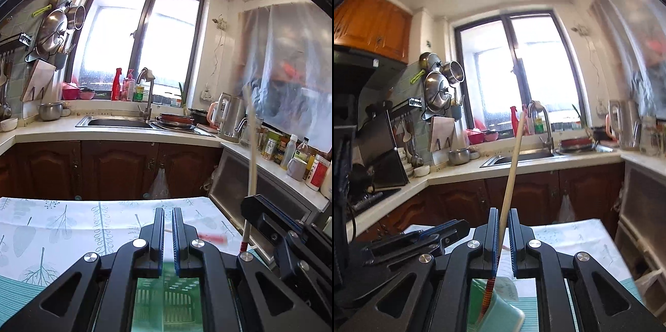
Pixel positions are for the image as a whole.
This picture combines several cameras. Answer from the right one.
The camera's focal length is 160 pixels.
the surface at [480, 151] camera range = 127.4 cm
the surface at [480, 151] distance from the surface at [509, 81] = 72.4 cm
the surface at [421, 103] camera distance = 100.1 cm
